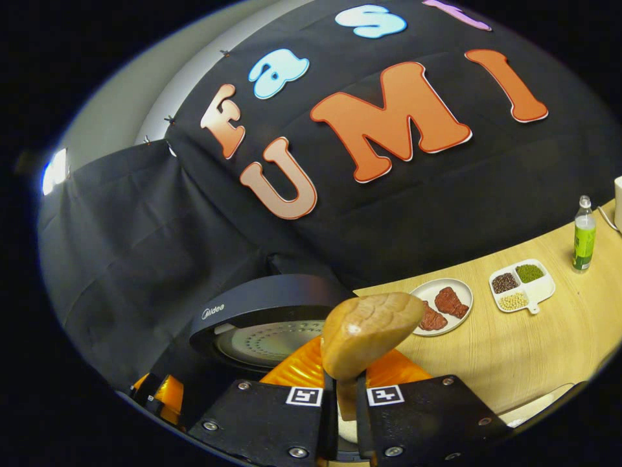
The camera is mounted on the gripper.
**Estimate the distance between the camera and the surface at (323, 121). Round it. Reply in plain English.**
53 cm, roughly.

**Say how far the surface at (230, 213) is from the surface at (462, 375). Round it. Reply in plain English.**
Roughly 111 cm in a straight line.

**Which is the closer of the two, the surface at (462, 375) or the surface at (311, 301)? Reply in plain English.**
The surface at (311, 301) is the nearer one.

